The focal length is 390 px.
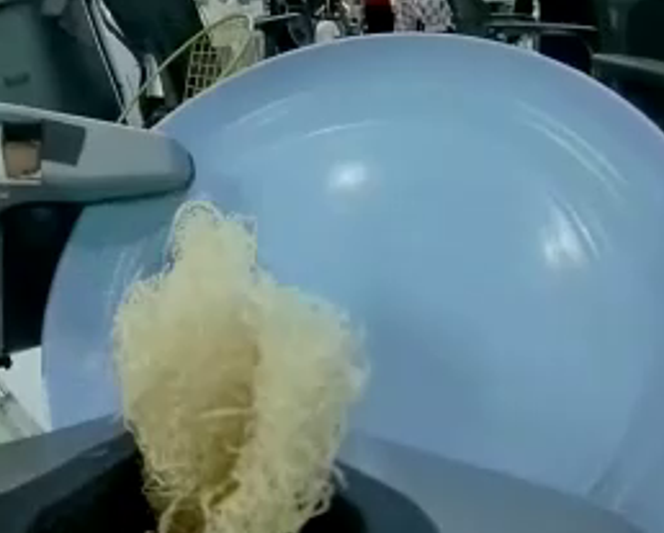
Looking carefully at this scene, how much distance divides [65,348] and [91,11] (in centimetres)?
160.0

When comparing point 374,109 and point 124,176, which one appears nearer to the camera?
point 124,176

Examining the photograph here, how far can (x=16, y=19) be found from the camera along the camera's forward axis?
862 mm

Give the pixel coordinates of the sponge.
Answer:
(222, 397)

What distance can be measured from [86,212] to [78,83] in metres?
1.413

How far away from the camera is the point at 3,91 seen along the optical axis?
3.233ft

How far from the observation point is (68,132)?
0.119m

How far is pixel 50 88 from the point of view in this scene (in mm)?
1024

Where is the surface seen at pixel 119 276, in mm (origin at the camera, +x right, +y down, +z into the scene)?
(-93, 6, 155)

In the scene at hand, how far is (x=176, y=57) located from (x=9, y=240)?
120.6 centimetres

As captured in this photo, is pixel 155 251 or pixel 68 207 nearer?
pixel 68 207

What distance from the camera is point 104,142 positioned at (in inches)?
5.12

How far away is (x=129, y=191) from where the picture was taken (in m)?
0.144

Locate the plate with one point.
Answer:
(523,261)

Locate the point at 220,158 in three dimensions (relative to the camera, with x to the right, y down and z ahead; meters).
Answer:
(-0.054, -0.054, 0.181)

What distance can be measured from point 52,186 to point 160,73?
126.0cm

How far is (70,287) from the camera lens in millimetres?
144

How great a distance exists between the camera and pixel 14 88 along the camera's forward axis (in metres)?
0.987
